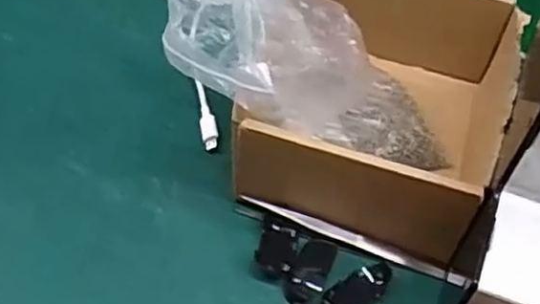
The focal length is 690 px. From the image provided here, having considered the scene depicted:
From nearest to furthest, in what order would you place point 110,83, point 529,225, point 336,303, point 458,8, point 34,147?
point 529,225 → point 336,303 → point 34,147 → point 110,83 → point 458,8

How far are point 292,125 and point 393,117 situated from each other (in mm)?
63

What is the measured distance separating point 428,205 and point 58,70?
26.9 cm

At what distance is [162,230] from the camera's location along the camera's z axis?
1.316 feet

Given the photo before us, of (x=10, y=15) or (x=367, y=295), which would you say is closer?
(x=367, y=295)

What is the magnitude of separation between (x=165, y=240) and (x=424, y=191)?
0.487ft

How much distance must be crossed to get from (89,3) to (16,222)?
220mm

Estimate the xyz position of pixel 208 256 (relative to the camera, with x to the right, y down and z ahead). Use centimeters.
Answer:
(-3.5, 5.9, 39.0)

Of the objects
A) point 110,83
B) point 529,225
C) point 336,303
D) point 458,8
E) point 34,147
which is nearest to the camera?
point 529,225

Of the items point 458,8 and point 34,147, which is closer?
point 34,147

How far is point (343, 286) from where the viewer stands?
0.378m

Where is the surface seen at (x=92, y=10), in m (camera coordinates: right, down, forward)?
(-0.138, -0.110, 0.535)

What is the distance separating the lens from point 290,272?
38.3 cm

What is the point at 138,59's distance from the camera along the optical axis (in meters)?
0.491

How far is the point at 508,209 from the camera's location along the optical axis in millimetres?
324

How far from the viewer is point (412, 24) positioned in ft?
2.450

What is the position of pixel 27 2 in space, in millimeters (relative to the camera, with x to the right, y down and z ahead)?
(-189, -116, 533)

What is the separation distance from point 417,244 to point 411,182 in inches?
1.38

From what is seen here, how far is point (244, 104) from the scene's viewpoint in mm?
378

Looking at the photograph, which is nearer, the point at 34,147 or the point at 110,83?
the point at 34,147

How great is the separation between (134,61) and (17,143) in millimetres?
105

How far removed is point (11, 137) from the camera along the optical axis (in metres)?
0.430

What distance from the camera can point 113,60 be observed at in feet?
1.611
